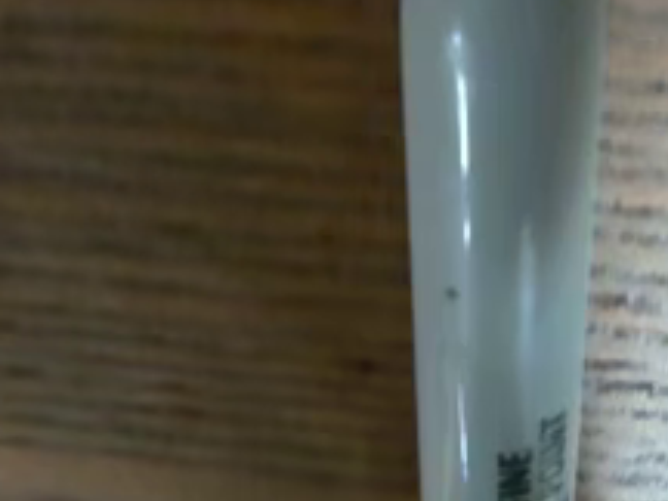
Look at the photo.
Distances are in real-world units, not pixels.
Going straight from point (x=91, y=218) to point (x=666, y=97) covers 3.9 cm.
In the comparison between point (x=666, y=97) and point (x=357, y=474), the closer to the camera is point (x=666, y=97).
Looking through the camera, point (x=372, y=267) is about 7.2 cm away.
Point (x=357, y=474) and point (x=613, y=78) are 4.0 cm apart.
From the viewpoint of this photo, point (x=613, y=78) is 6.1 cm away.
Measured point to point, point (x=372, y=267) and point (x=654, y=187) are 2.0 cm apart.
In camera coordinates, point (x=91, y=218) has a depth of 7.2 cm.
